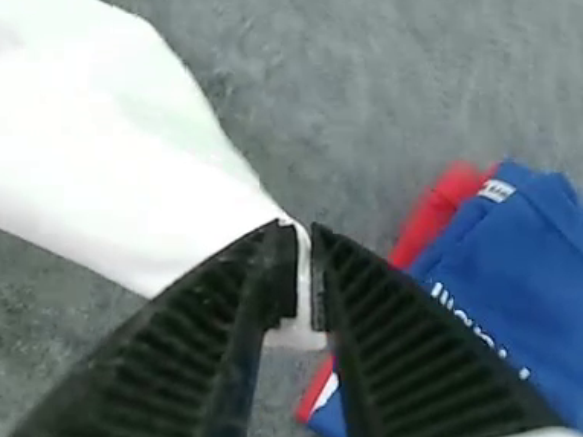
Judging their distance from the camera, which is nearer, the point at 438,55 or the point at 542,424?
the point at 542,424

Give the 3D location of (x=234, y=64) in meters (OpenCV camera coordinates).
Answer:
(-0.030, -0.080, 0.360)

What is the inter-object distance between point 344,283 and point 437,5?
331 millimetres

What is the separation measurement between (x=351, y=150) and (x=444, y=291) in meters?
0.09

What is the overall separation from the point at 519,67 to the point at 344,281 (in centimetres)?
35.4

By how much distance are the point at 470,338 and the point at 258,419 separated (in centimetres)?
26.8

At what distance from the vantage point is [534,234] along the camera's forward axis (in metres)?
0.35

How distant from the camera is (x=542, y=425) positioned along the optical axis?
86mm

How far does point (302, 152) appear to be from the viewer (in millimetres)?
370

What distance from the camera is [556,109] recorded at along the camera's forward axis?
0.44 meters

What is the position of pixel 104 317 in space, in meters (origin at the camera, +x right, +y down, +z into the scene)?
(-0.085, 0.044, 0.332)

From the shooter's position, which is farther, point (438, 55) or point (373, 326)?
point (438, 55)

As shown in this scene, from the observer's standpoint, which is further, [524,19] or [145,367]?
[524,19]

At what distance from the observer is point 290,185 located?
1.203 feet

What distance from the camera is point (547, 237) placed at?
354 millimetres

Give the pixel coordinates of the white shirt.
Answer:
(38, 138)

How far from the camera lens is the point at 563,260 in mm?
358

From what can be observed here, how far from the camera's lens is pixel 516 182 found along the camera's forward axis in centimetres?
35.5

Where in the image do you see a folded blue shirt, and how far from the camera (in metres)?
(556, 300), 0.360 metres
